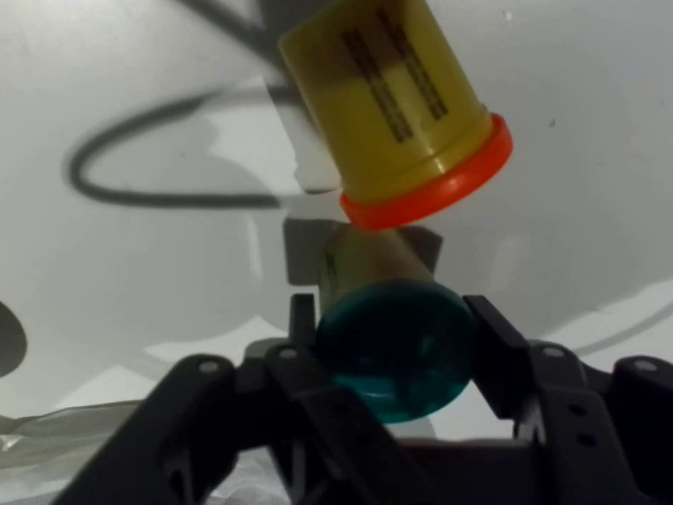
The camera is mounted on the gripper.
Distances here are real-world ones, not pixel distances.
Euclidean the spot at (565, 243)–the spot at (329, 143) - 11.6 centimeters.
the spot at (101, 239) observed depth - 18.2 centimeters.
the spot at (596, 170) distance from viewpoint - 19.0 centimeters.
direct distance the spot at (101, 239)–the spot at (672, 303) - 23.4 centimeters.
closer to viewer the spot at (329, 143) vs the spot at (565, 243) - The spot at (329, 143).
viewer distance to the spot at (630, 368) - 12.3 centimeters.
